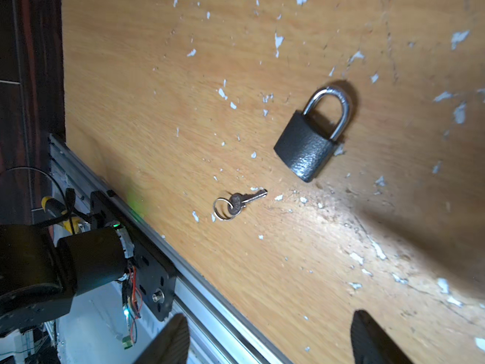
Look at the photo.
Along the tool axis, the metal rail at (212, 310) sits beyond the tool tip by 4.0 inches.
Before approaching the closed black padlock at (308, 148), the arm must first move 1.0 inches to the right and 1.5 inches up.
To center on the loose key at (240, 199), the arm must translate left.
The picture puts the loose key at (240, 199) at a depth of 7.8 inches.
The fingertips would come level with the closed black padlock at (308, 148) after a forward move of 3.0 inches.
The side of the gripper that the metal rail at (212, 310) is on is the left.
